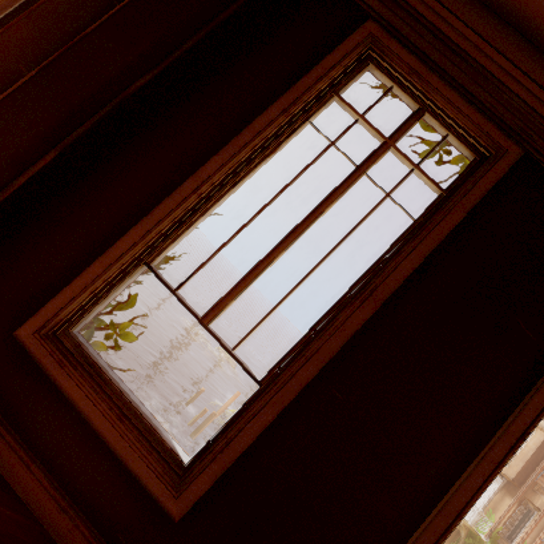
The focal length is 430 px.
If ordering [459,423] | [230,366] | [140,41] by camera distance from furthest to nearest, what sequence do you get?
[230,366], [140,41], [459,423]

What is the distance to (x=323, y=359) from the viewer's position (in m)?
2.35

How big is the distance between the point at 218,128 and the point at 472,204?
5.29 feet

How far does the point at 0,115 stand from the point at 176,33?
3.51 ft

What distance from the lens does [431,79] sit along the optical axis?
98.8 inches

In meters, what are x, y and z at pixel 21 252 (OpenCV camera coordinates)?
(-1.41, -0.13, 2.60)

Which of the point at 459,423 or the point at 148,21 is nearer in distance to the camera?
the point at 459,423

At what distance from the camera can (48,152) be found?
95.1 inches

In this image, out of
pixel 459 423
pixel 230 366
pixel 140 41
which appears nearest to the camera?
pixel 459 423

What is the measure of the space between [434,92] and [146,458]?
2649 millimetres

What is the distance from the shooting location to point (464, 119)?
8.07ft

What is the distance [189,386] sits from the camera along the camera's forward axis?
173 ft

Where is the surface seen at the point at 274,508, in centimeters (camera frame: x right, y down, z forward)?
(3, 121, 232)

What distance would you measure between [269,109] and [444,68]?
3.81 ft

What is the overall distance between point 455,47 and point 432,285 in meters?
1.52

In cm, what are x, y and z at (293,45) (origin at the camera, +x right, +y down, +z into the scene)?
(15, -148, 265)

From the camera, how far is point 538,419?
2.21 meters

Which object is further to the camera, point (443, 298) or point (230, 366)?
point (230, 366)

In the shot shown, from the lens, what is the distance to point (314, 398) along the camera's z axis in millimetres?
2375

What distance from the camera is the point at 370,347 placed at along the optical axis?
7.82 ft

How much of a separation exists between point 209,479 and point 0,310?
4.84 ft

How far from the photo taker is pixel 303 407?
237 centimetres

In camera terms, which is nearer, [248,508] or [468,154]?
[248,508]
